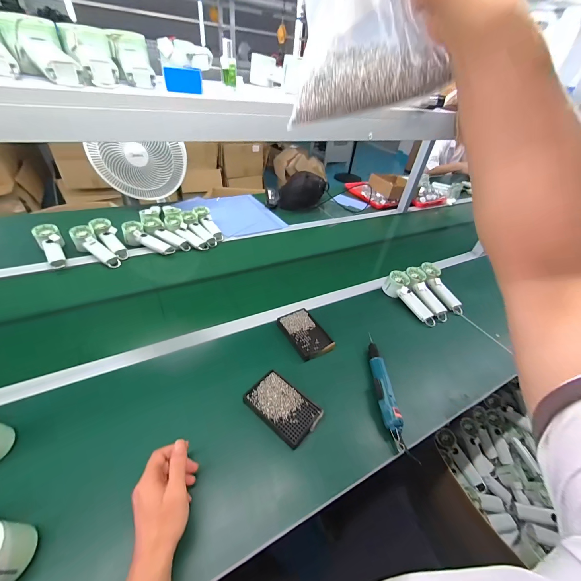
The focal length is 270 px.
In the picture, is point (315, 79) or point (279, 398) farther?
point (279, 398)

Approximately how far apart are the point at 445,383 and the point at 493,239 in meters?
0.555

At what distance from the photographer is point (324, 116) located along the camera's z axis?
12.17 inches

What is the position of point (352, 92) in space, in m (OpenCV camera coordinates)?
(0.067, -0.214, 0.289)

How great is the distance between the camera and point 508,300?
284 millimetres

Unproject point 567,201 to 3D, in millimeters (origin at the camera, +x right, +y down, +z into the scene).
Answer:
(224, -72, 215)

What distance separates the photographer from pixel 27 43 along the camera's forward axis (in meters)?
0.359

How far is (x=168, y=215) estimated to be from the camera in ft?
3.350

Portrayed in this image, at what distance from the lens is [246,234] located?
111.4cm

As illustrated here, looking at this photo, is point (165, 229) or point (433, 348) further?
point (165, 229)

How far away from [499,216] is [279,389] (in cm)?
46.3

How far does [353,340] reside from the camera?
2.793 feet

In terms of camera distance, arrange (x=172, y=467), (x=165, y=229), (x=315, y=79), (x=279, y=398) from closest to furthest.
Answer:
1. (x=315, y=79)
2. (x=172, y=467)
3. (x=279, y=398)
4. (x=165, y=229)

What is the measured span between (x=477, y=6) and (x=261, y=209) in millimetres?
1151

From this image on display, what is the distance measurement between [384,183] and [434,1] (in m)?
1.391

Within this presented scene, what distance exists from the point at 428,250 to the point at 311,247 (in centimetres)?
51.5

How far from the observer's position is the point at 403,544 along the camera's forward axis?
1.963ft

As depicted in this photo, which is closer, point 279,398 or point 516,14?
point 516,14

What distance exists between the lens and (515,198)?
0.795ft

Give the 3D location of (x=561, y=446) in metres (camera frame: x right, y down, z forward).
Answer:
(0.204, 0.117, 0.200)

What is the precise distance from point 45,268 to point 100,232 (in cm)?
19.3

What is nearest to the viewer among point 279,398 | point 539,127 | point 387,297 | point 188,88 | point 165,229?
point 539,127

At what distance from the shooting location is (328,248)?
1.315 m
